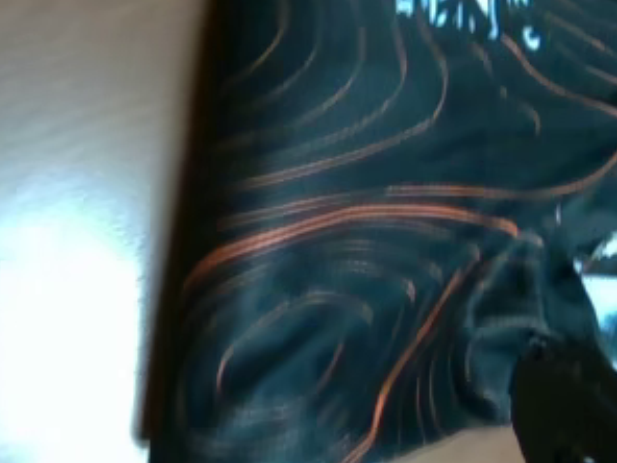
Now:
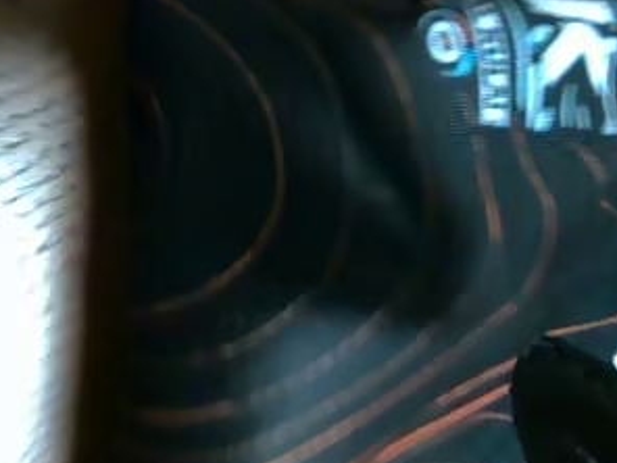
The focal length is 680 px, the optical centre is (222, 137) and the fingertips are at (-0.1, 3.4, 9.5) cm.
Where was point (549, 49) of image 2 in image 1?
out of view
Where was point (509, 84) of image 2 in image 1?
out of view
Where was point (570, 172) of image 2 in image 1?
[462, 53]
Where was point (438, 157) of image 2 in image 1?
[370, 25]
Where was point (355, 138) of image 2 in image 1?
[323, 8]
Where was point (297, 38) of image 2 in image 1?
out of view
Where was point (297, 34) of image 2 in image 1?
out of view
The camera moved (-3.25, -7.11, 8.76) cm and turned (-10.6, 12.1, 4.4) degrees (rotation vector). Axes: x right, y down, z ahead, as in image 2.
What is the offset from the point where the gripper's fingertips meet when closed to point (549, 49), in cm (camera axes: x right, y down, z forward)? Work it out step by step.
Same point in image 1: out of view, so can't triangulate
Estimated depth ~ 10.8 cm
Right of the camera = (x - centre x) * depth / focal length = (549 - 222) * 10.8 / 680 = 5.2 cm
Down from the camera = (y - centre y) * depth / focal length = (49 - 137) * 10.8 / 680 = -1.4 cm
Offset = (right, down, depth) - fingertips = (5.2, -1.4, 10.8) - (-0.1, 3.4, 9.5) = (5.3, -4.8, 1.3) cm
Is that point where the fingertips would close? no
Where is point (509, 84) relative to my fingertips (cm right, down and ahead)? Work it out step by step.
Same point in image 1: out of view, so can't triangulate
Estimated depth ~ 10.4 cm
Right of the camera = (x - centre x) * depth / focal length = (509 - 222) * 10.4 / 680 = 4.4 cm
Down from the camera = (y - centre y) * depth / focal length = (84 - 137) * 10.4 / 680 = -0.8 cm
Offset = (right, down, depth) - fingertips = (4.4, -0.8, 10.4) - (-0.1, 3.4, 9.5) = (4.5, -4.2, 0.9) cm
Is that point where the fingertips would close? no
